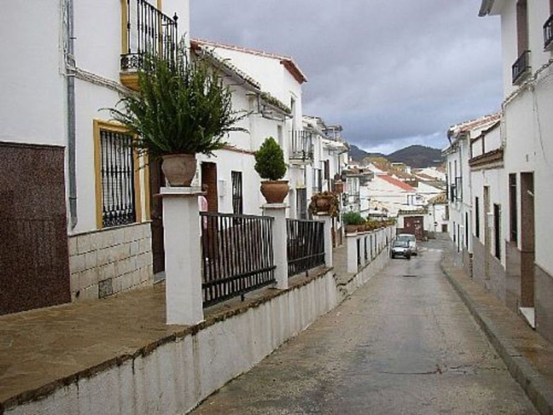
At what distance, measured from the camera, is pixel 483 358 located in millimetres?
8977

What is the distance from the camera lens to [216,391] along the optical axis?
259 inches

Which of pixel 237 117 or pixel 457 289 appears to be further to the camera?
pixel 457 289

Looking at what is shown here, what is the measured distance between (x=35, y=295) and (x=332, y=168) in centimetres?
3877

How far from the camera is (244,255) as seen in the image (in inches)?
329

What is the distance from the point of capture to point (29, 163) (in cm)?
730

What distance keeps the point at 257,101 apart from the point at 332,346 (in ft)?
36.5

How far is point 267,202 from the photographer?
32.5 ft

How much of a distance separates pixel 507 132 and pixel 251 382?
360 inches

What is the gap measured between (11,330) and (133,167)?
4.09 metres

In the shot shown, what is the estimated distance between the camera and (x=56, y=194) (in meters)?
7.68

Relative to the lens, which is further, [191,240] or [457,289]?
[457,289]

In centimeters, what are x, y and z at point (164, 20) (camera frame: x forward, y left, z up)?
(1097, 177, 296)

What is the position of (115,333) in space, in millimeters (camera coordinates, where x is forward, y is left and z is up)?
(5941, 1383, -1084)

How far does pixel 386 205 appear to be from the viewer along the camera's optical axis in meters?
71.1

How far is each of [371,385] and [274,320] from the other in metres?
2.04

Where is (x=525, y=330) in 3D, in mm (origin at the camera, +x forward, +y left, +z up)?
(11078, -3980, -1966)

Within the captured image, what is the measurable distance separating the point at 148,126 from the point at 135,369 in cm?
237

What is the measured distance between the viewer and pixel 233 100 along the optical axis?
17.3m

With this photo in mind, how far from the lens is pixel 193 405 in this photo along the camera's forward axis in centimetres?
604

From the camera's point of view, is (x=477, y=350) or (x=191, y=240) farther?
(x=477, y=350)

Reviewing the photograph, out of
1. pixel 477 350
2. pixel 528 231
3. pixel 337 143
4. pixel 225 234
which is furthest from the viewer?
pixel 337 143

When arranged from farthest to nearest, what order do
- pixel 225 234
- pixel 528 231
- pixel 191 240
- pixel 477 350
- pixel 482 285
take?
pixel 482 285 → pixel 528 231 → pixel 477 350 → pixel 225 234 → pixel 191 240
